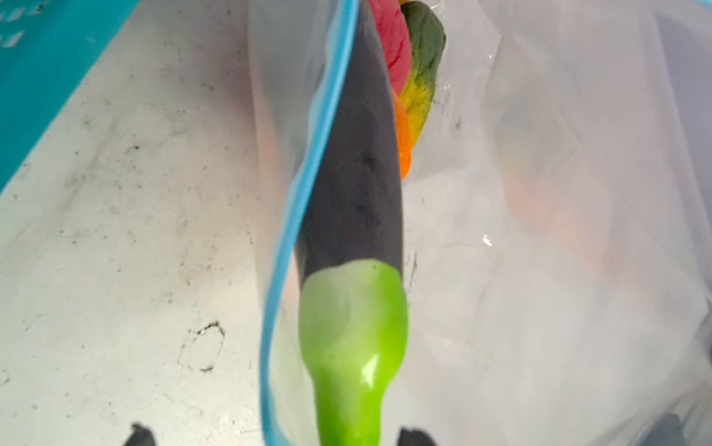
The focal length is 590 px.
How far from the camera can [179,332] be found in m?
0.264

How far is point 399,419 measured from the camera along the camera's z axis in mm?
344

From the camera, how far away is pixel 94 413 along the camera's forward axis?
238 millimetres

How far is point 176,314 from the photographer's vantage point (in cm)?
26.2

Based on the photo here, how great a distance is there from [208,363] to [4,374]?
8.6cm

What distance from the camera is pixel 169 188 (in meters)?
0.258

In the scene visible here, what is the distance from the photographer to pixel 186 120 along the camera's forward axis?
0.264m

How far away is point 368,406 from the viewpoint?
0.386 feet

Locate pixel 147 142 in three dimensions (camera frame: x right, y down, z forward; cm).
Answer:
(-9.4, -3.4, 25.1)

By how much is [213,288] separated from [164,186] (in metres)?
0.050

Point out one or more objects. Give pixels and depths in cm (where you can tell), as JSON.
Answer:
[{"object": "eggplant", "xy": [349, 196]}, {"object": "zip-top bag", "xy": [552, 158]}, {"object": "basket", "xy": [8, 158], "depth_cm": 12.3}]

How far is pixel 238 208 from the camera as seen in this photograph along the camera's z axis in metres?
0.285

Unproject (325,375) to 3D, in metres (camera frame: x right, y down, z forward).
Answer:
(-0.008, 0.029, 0.131)

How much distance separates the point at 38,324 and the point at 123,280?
0.036m
